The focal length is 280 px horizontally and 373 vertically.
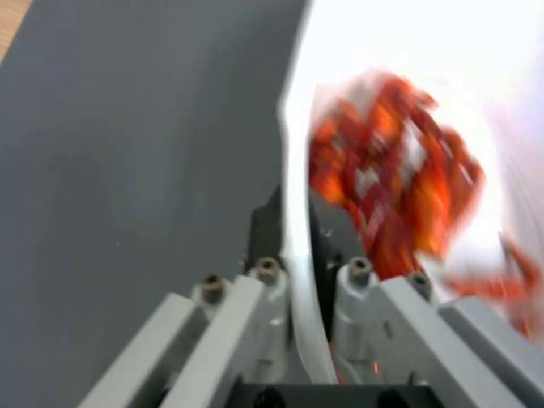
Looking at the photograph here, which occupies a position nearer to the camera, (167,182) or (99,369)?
(99,369)

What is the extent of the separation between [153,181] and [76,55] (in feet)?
0.264

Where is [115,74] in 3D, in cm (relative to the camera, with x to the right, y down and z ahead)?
(-9.9, -6.3, 17.4)

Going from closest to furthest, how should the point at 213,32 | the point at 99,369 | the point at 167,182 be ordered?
1. the point at 99,369
2. the point at 167,182
3. the point at 213,32

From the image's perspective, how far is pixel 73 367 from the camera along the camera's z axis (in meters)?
0.135

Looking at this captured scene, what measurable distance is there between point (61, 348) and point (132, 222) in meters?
0.057

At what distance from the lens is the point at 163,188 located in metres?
0.164

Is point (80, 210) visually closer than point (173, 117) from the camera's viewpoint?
Yes

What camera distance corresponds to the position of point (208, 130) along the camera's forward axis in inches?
6.97

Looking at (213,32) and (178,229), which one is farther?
(213,32)

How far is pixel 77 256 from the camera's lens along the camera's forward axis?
147 millimetres

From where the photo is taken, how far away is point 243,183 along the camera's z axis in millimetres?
174

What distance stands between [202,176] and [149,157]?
0.032 m

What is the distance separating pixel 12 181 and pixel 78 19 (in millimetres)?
87

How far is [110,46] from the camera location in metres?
0.177

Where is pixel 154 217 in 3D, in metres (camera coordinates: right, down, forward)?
(-0.068, 0.005, 0.159)

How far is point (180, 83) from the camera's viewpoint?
0.593 feet

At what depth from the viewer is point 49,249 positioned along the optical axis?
145mm

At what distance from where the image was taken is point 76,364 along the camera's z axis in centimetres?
13.6

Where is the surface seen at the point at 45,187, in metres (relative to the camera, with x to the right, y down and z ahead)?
(-0.126, -0.007, 0.151)

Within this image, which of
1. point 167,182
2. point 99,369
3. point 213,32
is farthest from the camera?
point 213,32

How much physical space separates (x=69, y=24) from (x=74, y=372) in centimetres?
15.9

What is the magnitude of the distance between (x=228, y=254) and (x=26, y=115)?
132 mm
